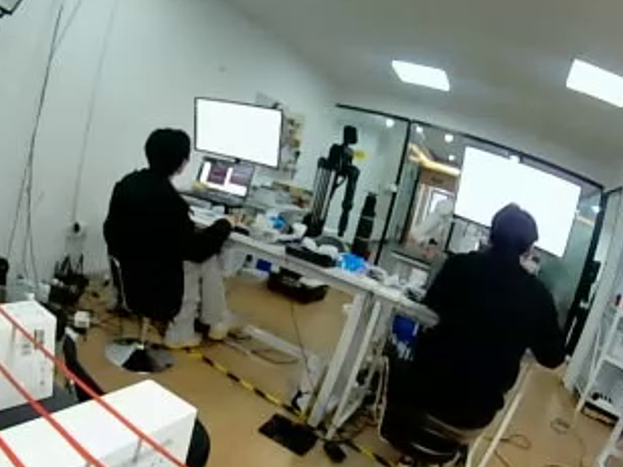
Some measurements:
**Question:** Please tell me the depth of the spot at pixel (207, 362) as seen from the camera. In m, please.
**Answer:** 2.23

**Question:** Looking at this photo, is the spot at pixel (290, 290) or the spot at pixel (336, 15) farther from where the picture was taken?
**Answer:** spot at pixel (290, 290)

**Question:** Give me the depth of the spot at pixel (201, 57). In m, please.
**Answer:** 3.48

